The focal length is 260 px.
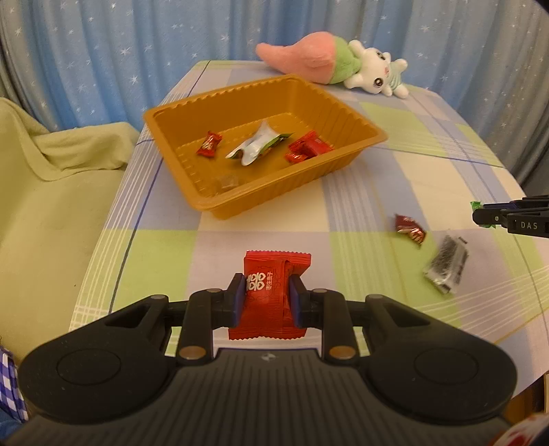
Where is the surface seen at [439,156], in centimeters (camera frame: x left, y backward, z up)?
(-33.5, -40.9, 11.9)

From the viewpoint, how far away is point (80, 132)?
0.717 m

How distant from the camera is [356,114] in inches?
13.27

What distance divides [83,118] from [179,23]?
0.572 m

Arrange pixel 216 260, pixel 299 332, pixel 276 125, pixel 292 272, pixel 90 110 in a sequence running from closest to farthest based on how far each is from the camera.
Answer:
pixel 299 332 → pixel 292 272 → pixel 216 260 → pixel 276 125 → pixel 90 110

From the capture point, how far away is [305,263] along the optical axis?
6.22 inches

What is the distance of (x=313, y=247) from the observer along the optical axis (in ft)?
0.886

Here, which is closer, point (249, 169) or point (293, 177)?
point (293, 177)

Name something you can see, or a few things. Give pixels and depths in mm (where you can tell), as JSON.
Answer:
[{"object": "green covered seat", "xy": [47, 191]}, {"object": "silver-black packet", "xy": [446, 269], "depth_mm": 232}, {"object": "red candy", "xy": [410, 227], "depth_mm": 277}, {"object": "orange tray", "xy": [171, 120], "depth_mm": 331}, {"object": "red snack packet", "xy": [270, 292], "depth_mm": 143}]

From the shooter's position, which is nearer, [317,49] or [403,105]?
[317,49]

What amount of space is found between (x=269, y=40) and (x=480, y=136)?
0.966m

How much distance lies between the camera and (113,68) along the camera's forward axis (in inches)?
26.40

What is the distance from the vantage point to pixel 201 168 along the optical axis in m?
0.335

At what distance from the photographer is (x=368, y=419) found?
3.6 cm

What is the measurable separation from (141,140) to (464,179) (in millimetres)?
585

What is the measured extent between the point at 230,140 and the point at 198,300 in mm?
322

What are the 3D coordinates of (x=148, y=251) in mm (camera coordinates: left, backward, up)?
(128, -252, -37)

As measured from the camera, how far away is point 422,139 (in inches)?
17.29
